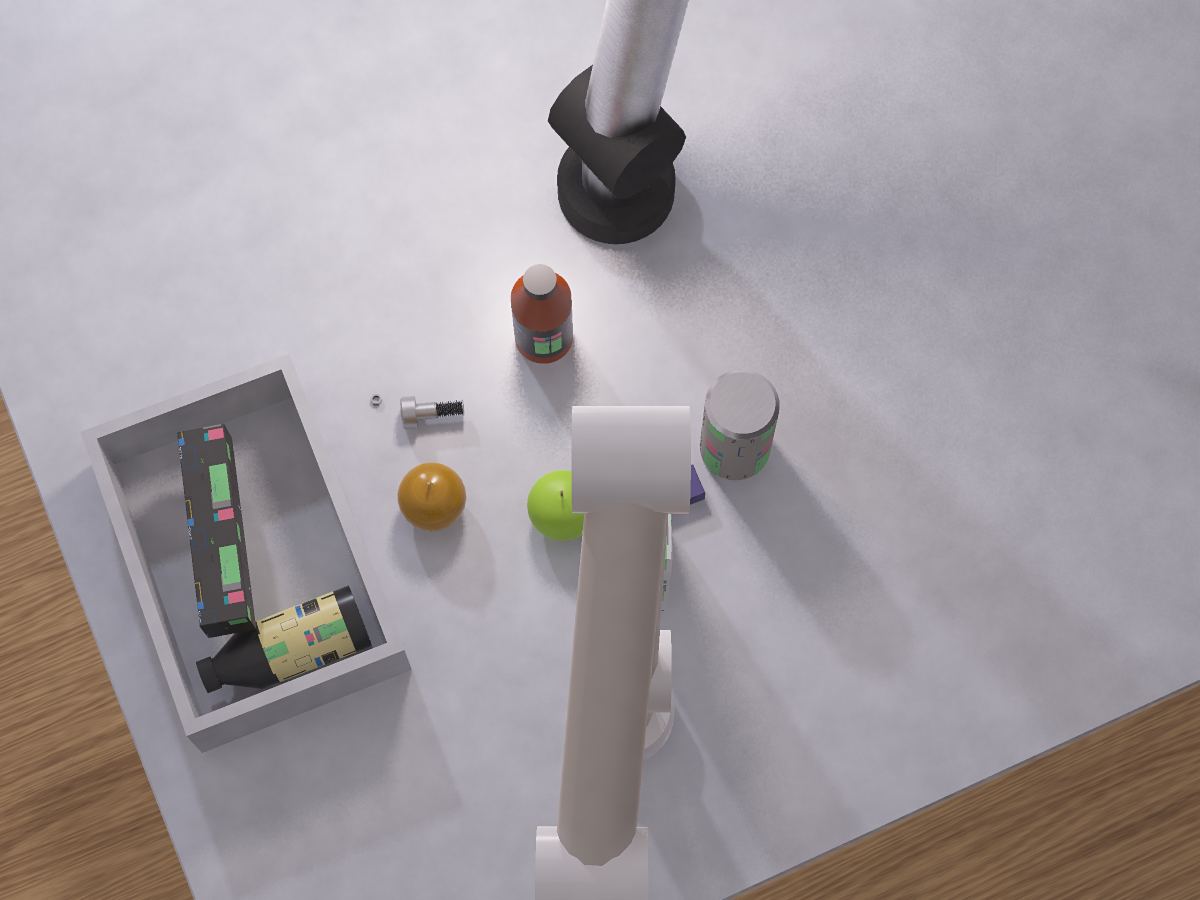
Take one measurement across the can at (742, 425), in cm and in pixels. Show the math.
Real size ≈ 6.2 cm
Endpoints: (703, 420), (774, 429)
Size in pixels = sqrt((774 - 703)^2 + (429 - 420)^2) = 72 px
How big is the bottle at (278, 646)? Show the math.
Real size ≈ 14.9 cm
Endpoints: (201, 677), (360, 615)
Size in pixels = sqrt((360 - 201)^2 + (677 - 615)^2) = 171 px
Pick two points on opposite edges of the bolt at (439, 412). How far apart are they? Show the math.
Real size ≈ 5.9 cm
Endpoints: (401, 412), (464, 412)
Size in pixels = 464 - 401 = 63 px
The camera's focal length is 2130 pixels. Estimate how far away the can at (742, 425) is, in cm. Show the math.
Distance from the camera = focal length * real size / size in pixels = 2130 * 6.2 / 72 = 183.4 cm
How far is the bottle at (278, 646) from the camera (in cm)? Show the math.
Distance from the camera = focal length * real size / size in pixels = 2130 * 14.9 / 171 = 185.6 cm
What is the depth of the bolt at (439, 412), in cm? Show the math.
Distance from the camera = focal length * real size / size in pixels = 2130 * 5.9 / 63 = 199.5 cm
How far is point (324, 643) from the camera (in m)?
1.877
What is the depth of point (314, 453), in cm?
191.4
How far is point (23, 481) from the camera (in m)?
2.839
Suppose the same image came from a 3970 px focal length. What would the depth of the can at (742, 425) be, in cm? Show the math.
Distance from the camera = focal length * real size / size in pixels = 3970 * 6.2 / 72 = 341.9 cm
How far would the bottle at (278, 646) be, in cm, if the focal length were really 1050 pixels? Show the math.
Distance from the camera = focal length * real size / size in pixels = 1050 * 14.9 / 171 = 91.5 cm
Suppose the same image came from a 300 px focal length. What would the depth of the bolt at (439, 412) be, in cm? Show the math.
Distance from the camera = focal length * real size / size in pixels = 300 * 5.9 / 63 = 28.1 cm
